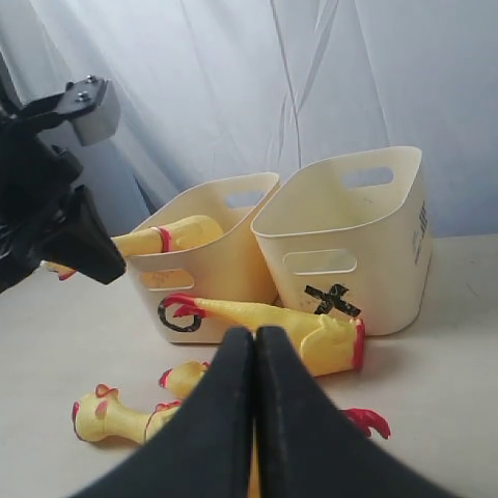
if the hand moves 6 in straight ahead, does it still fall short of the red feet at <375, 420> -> Yes
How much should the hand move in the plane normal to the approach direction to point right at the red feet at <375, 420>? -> Move the gripper 95 mm right and 208 mm down.
